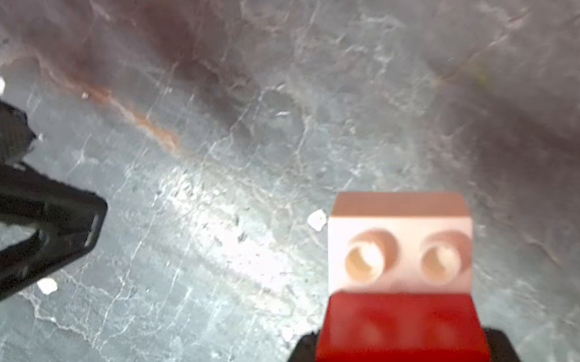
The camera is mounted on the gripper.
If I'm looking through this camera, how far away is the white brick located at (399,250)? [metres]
0.10 metres.
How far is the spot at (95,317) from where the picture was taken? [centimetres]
22 centimetres.
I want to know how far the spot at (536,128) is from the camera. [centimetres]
16 centimetres.
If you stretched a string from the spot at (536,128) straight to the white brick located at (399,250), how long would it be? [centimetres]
10 centimetres.
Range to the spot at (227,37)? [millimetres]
187 millimetres.
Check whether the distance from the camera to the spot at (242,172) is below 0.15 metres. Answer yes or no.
No.
